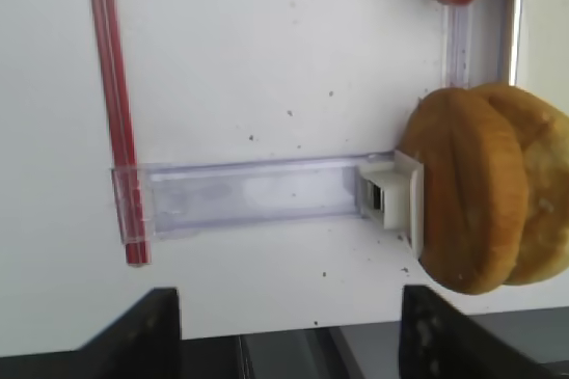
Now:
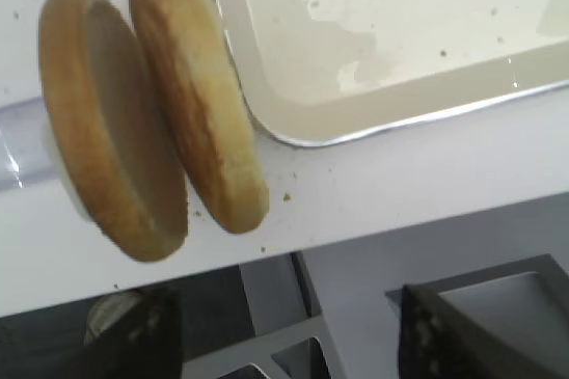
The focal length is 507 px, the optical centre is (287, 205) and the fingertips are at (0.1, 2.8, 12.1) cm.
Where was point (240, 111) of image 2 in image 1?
out of view
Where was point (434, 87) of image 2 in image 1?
out of view
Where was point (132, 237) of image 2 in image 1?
[503, 268]
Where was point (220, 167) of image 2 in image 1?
out of view
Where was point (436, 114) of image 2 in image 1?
out of view
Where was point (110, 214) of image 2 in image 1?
[509, 248]
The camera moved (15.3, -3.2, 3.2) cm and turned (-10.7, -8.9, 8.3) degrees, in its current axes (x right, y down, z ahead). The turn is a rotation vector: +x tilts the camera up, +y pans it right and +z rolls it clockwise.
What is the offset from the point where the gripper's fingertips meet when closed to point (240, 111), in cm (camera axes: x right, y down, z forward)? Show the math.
In image 1: out of view, so can't triangulate
Estimated depth ≈ 13.4 cm
Right of the camera = (x - centre x) * depth / focal length = (240 - 287) * 13.4 / 507 = -1.2 cm
Down from the camera = (y - centre y) * depth / focal length = (111 - 205) * 13.4 / 507 = -2.5 cm
From the fingertips = (right, down, depth) - fingertips = (-1.2, -2.5, 13.4) - (0.1, 2.8, 12.1) = (-1.3, -5.3, 1.3) cm
Between the fingers? no
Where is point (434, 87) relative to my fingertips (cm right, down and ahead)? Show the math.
In image 1: out of view, so can't triangulate
Estimated depth ≈ 20.7 cm
Right of the camera = (x - centre x) * depth / focal length = (434 - 287) * 20.7 / 507 = 6.0 cm
Down from the camera = (y - centre y) * depth / focal length = (87 - 205) * 20.7 / 507 = -4.8 cm
From the fingertips = (right, down, depth) - fingertips = (6.0, -4.8, 20.7) - (0.1, 2.8, 12.1) = (5.9, -7.6, 8.6) cm
Between the fingers? no
